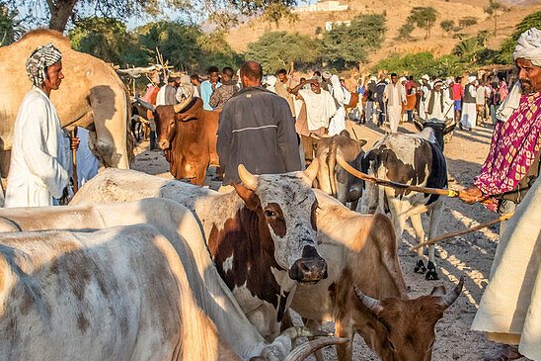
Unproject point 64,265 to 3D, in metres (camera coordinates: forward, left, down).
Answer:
(3.30, 1.05, 0.43)

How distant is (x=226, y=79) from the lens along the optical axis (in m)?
14.8

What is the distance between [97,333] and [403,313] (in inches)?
87.4

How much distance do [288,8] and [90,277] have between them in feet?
70.1

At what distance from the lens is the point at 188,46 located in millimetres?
45180

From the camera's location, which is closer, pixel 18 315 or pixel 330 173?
pixel 18 315

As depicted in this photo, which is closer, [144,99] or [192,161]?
[192,161]

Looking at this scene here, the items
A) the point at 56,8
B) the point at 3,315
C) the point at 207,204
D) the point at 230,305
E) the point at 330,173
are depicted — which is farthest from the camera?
the point at 56,8

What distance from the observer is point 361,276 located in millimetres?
5177

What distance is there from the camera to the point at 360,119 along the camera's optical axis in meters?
31.9

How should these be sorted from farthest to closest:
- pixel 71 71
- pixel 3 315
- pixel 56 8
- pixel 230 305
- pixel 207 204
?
pixel 56 8, pixel 71 71, pixel 207 204, pixel 230 305, pixel 3 315

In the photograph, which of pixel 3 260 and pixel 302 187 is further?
pixel 302 187

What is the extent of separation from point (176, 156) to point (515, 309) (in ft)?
34.5

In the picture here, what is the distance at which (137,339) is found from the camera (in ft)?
11.6

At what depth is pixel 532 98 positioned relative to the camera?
5.14 m

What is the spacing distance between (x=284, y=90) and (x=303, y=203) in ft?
40.1

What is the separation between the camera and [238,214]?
198 inches

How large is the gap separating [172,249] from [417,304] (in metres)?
1.80

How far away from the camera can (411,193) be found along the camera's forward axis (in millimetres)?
8758

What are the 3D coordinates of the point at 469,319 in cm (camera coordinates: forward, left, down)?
(711, -219, 153)

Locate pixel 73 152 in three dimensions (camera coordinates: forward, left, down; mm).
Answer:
(10240, 3134, -444)

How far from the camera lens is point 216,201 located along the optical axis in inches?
208

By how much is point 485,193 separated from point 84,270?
3099 mm
